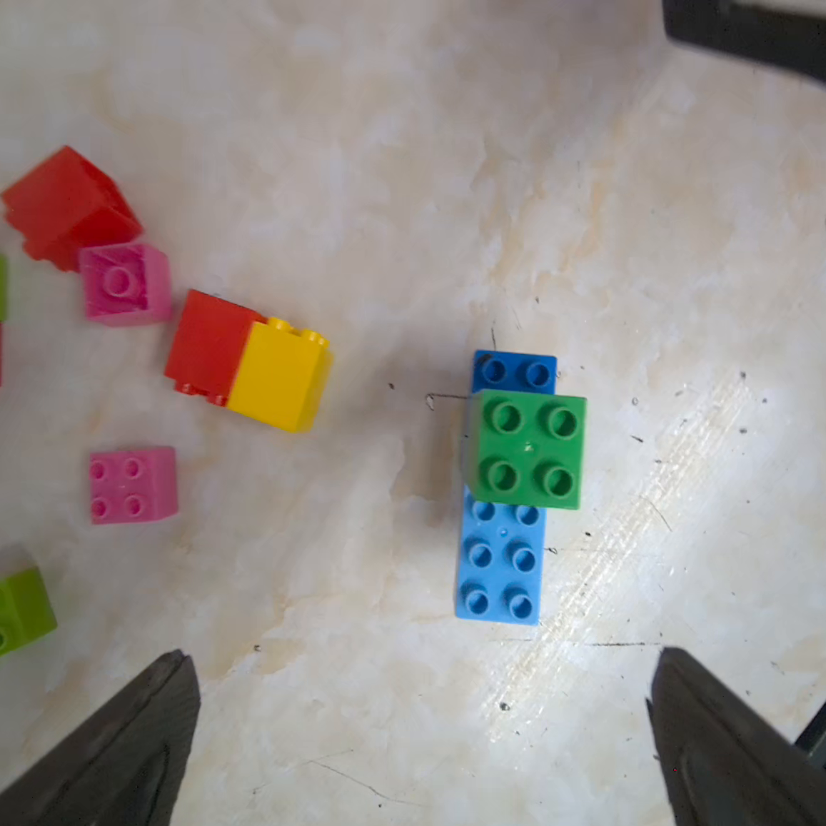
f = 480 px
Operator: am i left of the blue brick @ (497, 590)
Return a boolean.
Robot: true
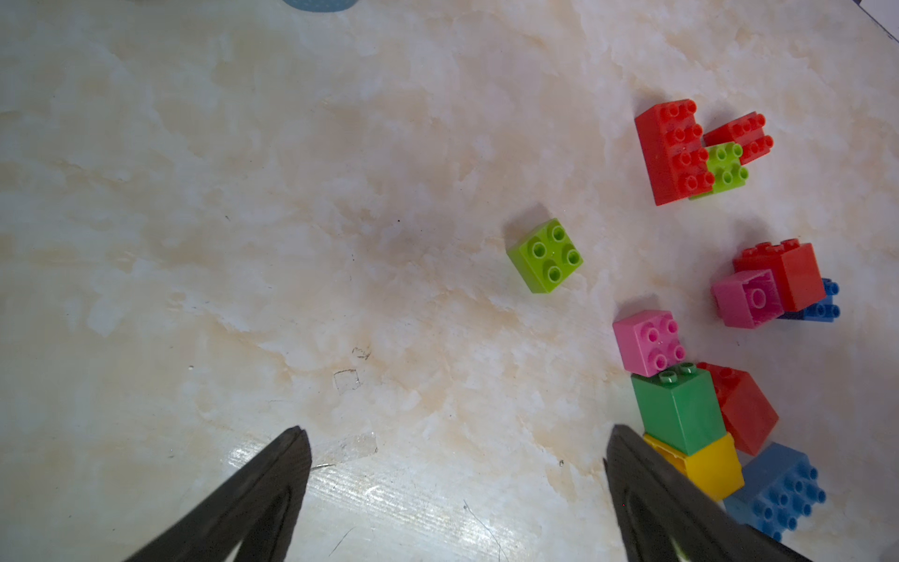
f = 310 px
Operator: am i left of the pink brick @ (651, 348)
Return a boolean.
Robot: true
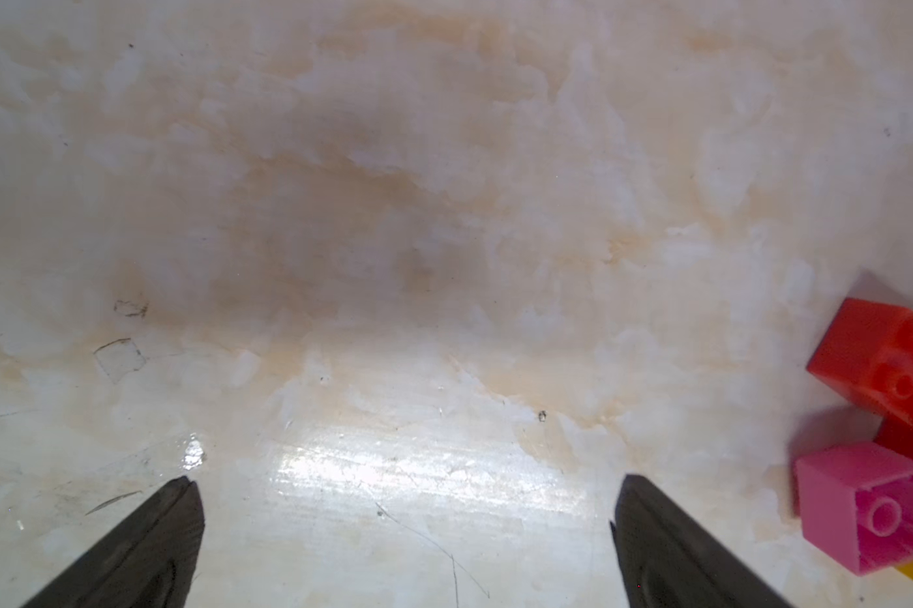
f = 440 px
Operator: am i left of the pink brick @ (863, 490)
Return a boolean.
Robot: true
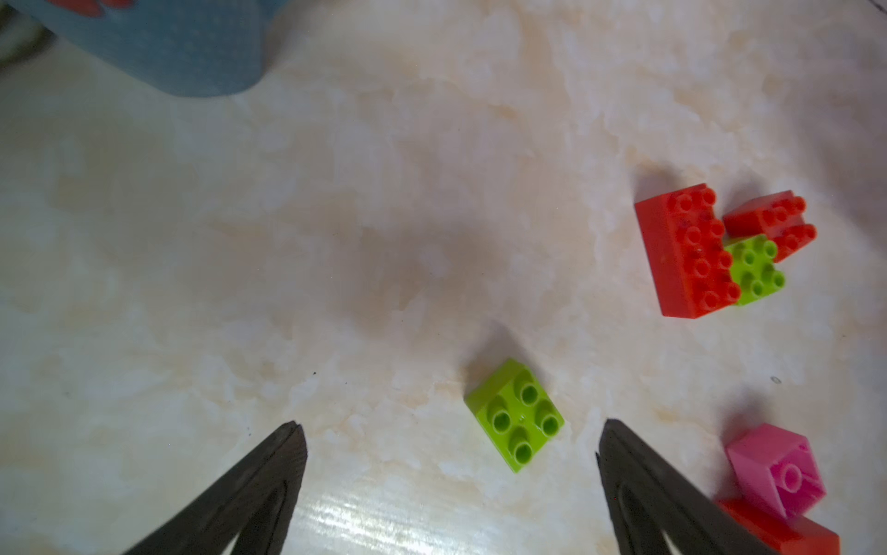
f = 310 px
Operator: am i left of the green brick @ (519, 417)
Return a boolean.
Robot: true
